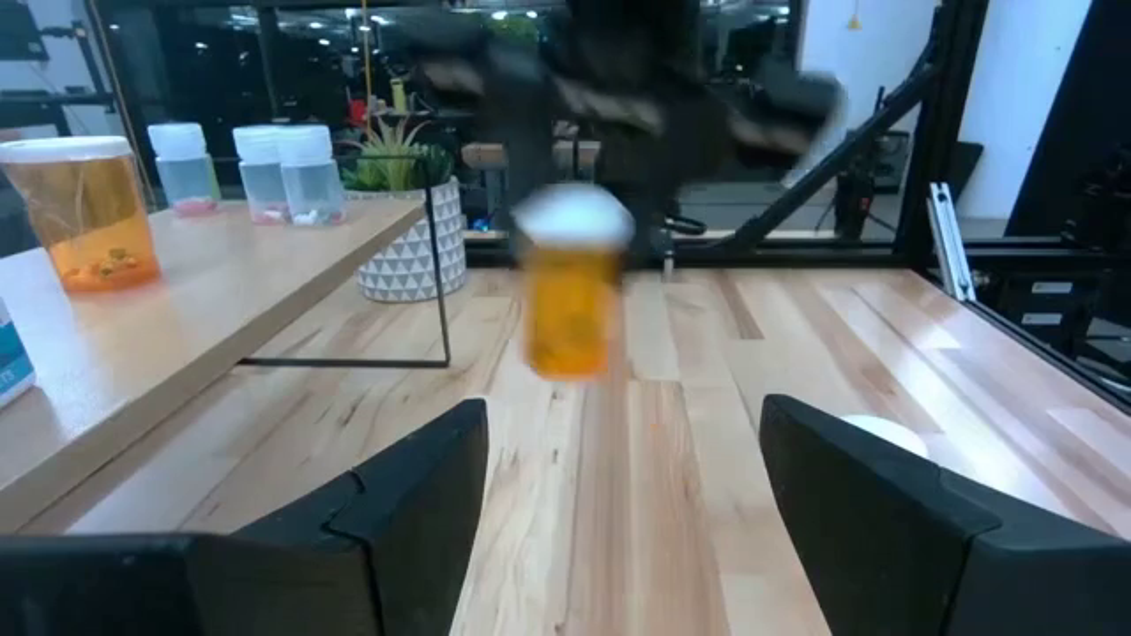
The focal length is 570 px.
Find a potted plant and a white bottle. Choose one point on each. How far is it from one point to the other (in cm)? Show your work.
Potted plant: pixel (386, 177), depth ≈ 61.4 cm
White bottle: pixel (311, 182), depth ≈ 36.8 cm
Offset in the image plane ≈ 7.4 cm
Depth offset = 61.4 - 36.8 = 24.6 cm
Distance = √(offset in the image plane² + depth offset²) = √(7.4² + 24.6²) = 25.7 cm
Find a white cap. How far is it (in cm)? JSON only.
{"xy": [174, 138], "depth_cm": 37.4}
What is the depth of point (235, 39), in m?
3.260
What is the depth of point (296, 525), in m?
0.060
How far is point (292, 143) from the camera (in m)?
0.355
